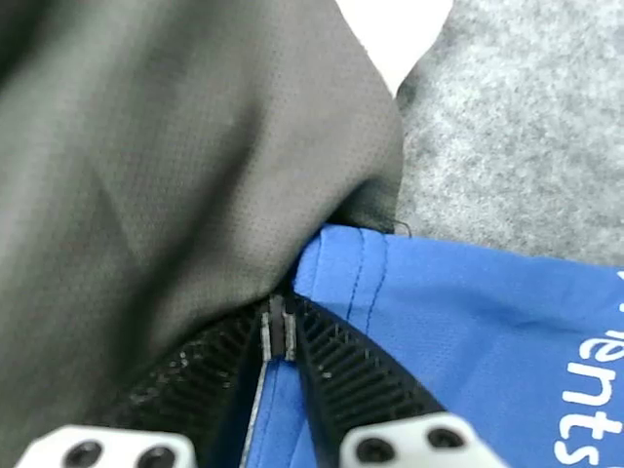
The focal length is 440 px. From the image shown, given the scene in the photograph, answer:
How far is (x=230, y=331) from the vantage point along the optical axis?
0.355 feet

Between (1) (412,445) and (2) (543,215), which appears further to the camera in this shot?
(2) (543,215)

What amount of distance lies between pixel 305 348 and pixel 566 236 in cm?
8.5

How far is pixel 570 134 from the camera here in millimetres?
127

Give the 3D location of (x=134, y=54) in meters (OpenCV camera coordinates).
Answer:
(-0.036, -0.037, 0.095)

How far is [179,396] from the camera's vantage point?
3.41 inches

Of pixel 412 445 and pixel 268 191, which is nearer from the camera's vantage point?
pixel 412 445

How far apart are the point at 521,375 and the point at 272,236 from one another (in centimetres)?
7.8

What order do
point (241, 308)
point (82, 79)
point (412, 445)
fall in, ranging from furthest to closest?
point (241, 308)
point (82, 79)
point (412, 445)

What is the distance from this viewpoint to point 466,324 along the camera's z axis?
120 millimetres

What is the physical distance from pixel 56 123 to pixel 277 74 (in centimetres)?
5.0

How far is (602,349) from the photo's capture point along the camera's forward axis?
120 millimetres

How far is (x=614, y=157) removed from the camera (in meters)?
0.128

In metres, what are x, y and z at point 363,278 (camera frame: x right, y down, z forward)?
(0.016, 0.013, 0.115)

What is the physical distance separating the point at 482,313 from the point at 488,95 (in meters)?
0.061

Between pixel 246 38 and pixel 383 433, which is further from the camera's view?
pixel 246 38

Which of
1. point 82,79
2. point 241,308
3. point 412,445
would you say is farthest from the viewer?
point 241,308

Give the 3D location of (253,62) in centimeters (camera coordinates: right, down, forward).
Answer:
(-1.2, -4.0, 10.7)

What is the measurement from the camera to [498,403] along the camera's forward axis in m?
0.122

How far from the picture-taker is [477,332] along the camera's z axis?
0.121 metres

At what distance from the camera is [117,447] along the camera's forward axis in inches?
2.80

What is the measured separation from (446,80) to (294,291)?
0.073 meters
